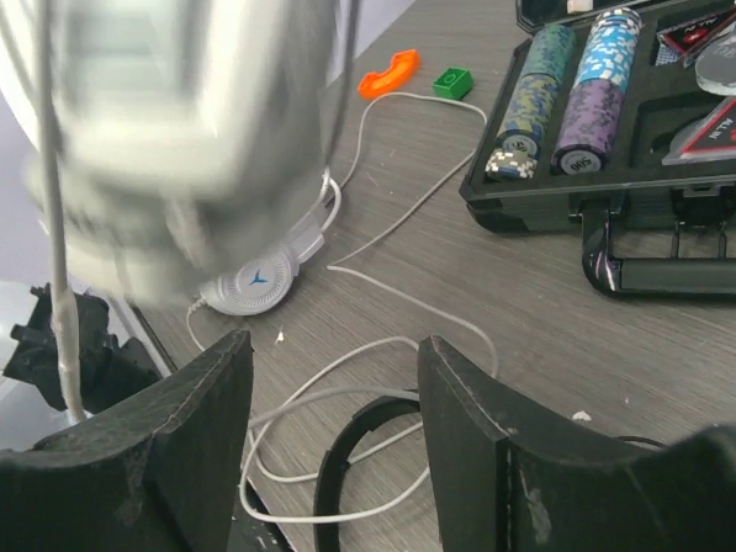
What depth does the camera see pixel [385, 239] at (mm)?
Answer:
Around 519 mm.
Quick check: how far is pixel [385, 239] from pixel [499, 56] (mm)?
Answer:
Somewhere around 272 mm.
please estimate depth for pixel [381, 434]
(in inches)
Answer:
I'd say 15.2 in.
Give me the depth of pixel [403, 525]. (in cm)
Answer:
33.9 cm or so.
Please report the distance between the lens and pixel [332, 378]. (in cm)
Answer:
44.3 cm.
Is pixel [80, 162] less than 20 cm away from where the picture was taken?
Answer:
Yes.
